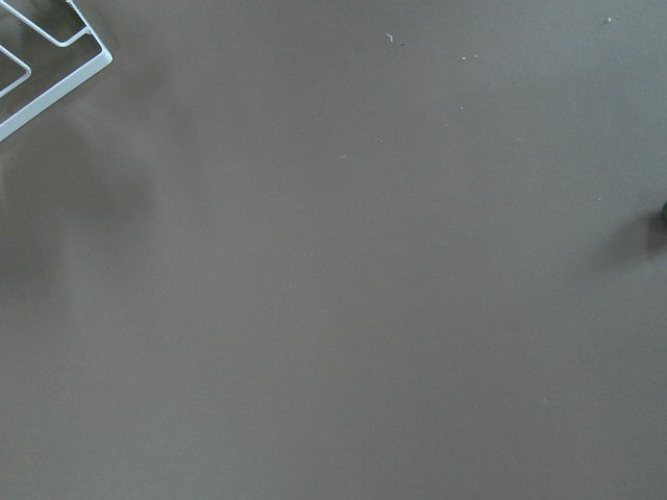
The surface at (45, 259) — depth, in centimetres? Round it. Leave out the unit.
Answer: 37
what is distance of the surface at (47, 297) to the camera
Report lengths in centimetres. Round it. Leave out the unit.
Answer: 37
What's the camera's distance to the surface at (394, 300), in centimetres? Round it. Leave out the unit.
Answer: 36
